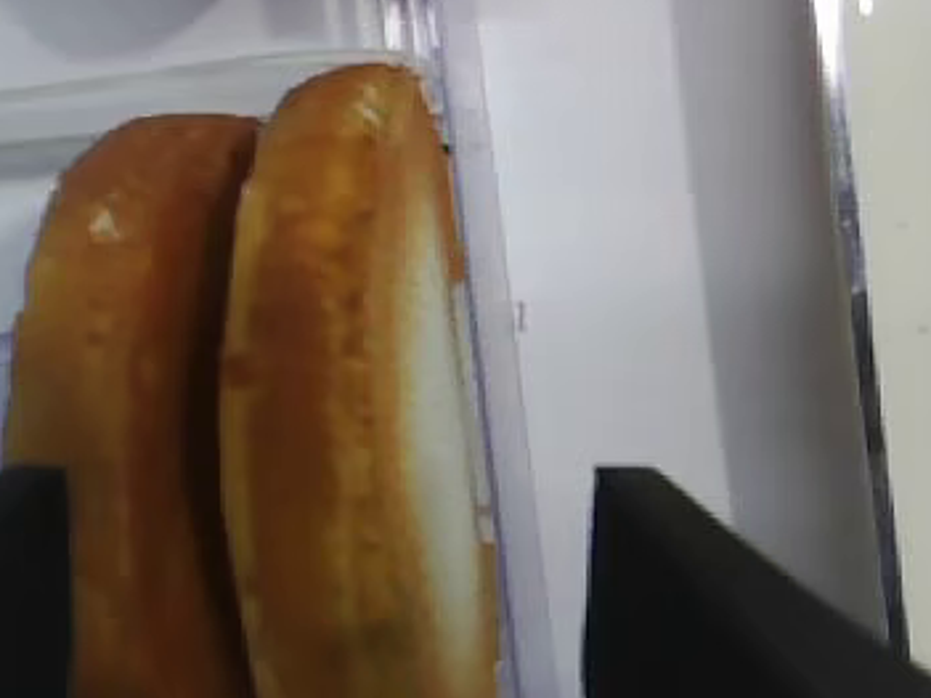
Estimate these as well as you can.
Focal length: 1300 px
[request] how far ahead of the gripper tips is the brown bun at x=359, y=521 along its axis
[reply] About 0.8cm along the axis.
